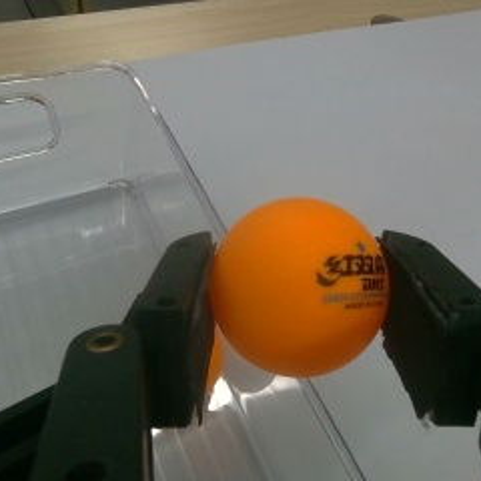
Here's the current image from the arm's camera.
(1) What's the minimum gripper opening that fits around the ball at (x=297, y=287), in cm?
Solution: 3.2 centimeters
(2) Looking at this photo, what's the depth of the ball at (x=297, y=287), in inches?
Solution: 2.8 inches
